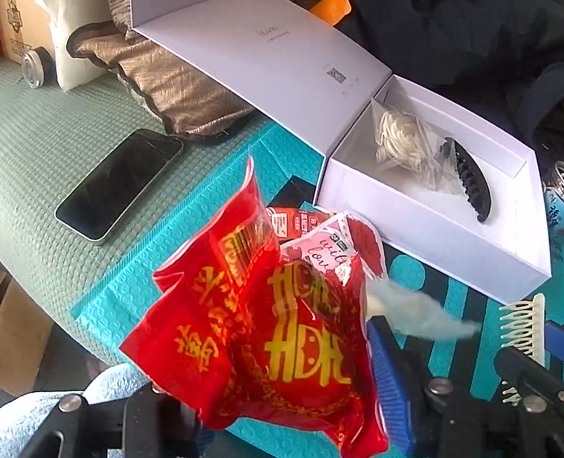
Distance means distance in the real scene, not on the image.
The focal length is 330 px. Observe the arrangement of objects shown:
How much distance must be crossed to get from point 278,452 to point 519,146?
0.435m

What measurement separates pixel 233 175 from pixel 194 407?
25.1 centimetres

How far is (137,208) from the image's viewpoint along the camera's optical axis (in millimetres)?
284

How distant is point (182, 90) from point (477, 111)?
1.231 ft

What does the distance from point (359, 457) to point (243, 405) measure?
4.4cm

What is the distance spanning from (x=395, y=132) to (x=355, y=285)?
0.791 feet

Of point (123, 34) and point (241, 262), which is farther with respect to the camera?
point (123, 34)

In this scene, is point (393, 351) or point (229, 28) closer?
point (393, 351)

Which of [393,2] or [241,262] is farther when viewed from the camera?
[393,2]

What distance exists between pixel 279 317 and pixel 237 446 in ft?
0.411

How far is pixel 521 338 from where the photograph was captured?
0.159 meters

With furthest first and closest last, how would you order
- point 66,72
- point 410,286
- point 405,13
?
point 66,72 → point 405,13 → point 410,286

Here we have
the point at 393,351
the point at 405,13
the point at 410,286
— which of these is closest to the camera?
the point at 393,351

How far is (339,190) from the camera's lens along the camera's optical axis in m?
0.275

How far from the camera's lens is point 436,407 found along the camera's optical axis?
0.229ft

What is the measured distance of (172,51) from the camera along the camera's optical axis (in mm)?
247

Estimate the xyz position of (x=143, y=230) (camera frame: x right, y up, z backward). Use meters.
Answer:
(-0.121, -0.001, -0.272)

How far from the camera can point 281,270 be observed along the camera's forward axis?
0.105 meters

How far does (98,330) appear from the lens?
0.191 metres

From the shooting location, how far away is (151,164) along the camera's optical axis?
12.20 inches

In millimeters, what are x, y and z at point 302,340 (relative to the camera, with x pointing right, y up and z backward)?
(6, -33, -95)

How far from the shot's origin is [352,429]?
0.305ft

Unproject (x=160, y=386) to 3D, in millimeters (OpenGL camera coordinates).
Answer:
(-31, -39, -73)
